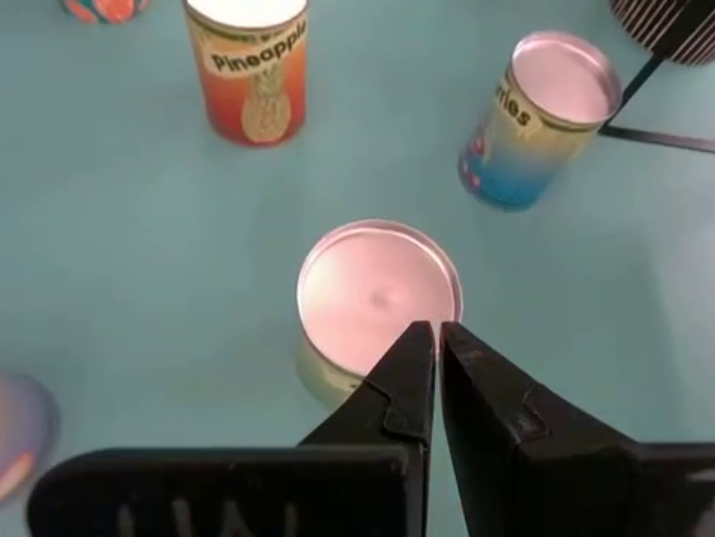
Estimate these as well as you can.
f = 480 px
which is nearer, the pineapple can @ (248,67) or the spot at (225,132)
pineapple can @ (248,67)
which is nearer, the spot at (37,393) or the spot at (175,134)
spot at (37,393)
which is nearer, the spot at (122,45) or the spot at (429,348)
spot at (429,348)
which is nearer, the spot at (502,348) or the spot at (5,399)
spot at (5,399)
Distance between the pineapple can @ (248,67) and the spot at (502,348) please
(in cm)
22.0
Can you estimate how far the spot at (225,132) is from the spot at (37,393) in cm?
18.1
